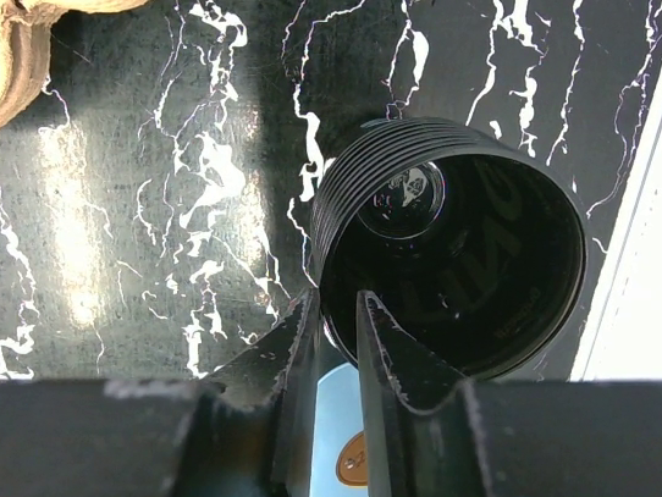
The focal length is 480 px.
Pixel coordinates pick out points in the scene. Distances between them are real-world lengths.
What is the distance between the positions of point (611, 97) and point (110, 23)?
0.285 metres

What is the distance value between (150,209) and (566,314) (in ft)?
0.746

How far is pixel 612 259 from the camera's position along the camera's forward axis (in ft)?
1.066

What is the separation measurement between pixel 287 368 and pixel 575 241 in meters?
0.116

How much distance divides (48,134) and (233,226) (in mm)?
112

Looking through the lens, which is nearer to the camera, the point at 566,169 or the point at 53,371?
the point at 566,169

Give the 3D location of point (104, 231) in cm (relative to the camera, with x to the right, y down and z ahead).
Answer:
(-13.4, -1.0, 28.6)

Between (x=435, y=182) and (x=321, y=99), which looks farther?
(x=321, y=99)

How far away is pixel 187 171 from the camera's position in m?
0.276

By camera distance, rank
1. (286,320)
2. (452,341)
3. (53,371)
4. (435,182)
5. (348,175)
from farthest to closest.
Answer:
(53,371) → (435,182) → (452,341) → (348,175) → (286,320)

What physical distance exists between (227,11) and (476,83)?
14.3 cm

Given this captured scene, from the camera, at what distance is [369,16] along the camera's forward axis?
251mm

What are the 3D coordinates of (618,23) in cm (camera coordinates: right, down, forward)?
(16.5, -12.9, 26.4)

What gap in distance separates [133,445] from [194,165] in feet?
0.850

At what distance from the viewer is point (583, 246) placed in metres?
0.155

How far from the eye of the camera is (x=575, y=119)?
11.16 inches

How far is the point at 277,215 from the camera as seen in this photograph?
0.291 m

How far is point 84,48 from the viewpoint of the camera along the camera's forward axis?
246mm

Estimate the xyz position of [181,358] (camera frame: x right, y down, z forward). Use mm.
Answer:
(-101, 74, 326)

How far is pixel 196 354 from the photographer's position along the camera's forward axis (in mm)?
325

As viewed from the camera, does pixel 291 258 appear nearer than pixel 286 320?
No

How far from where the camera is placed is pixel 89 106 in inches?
10.15

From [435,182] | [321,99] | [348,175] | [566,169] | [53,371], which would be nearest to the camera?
[348,175]
